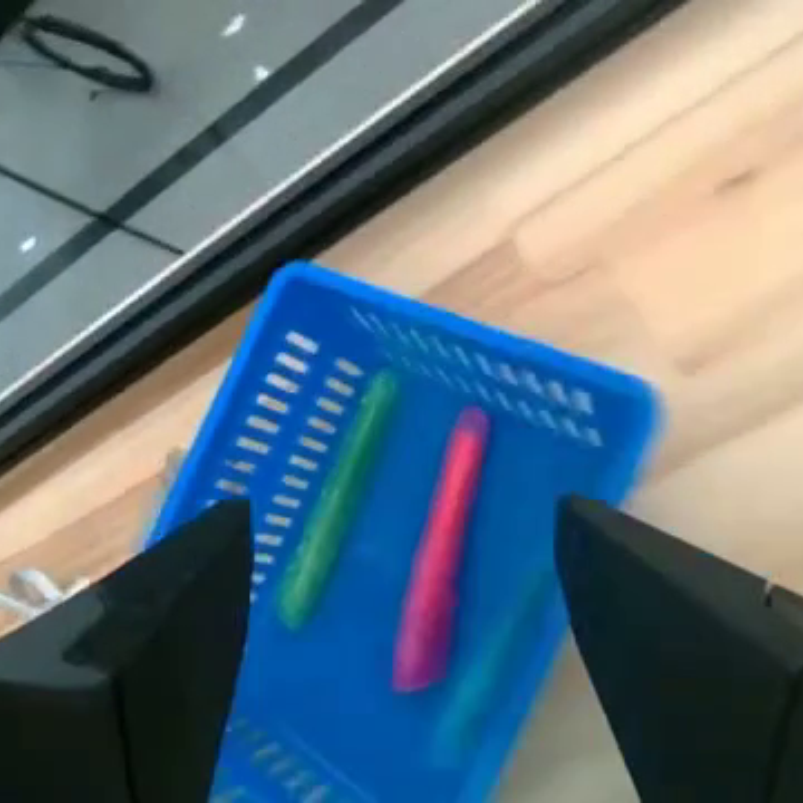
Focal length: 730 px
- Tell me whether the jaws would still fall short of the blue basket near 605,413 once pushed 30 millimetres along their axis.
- yes
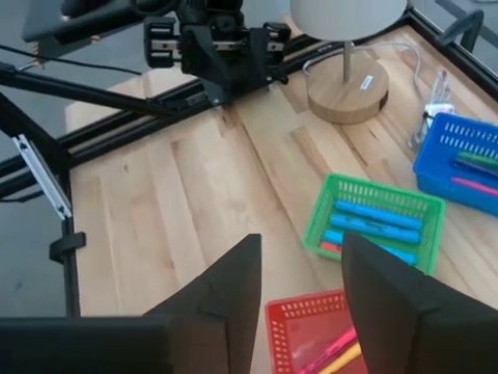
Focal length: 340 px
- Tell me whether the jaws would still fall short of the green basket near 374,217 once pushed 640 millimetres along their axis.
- no
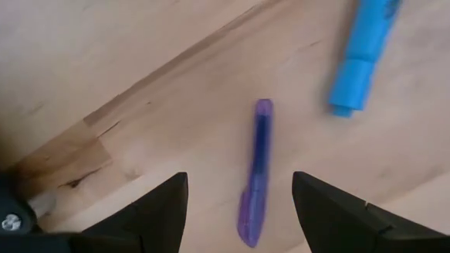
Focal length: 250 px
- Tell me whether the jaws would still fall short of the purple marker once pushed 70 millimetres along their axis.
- no
